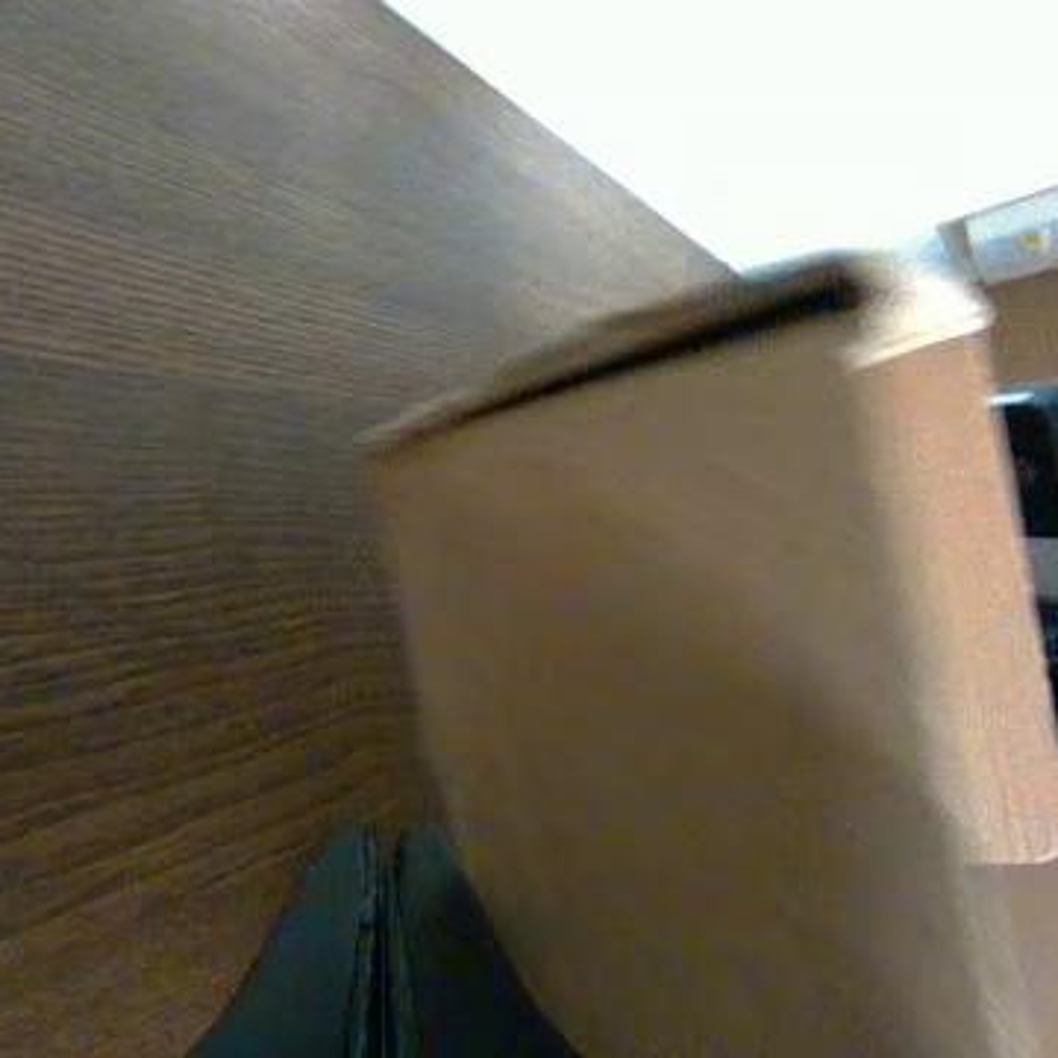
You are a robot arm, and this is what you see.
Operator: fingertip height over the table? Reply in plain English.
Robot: The tool tip's height over the table is 8.9 centimetres.
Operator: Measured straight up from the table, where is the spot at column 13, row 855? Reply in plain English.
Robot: The spot at column 13, row 855 is 0.0 centimetres above the table.
